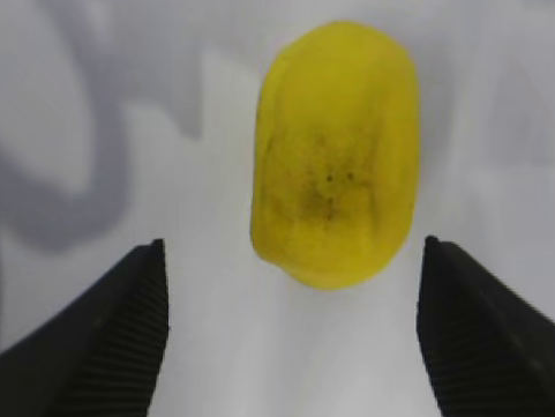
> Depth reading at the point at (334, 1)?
Approx. 16.9cm.
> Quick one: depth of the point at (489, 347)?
Approx. 8.6cm.
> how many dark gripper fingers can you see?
there are two dark gripper fingers.
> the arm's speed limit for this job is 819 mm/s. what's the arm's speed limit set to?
819 mm/s
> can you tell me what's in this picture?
a blurry yellow rounded object with some dark specks sits on a pale surface, with two dark gripper fingers at the bottom corners.
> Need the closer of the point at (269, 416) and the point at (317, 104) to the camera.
The point at (317, 104).
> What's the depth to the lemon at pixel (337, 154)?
Approx. 13.1cm.
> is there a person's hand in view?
no, there isn't
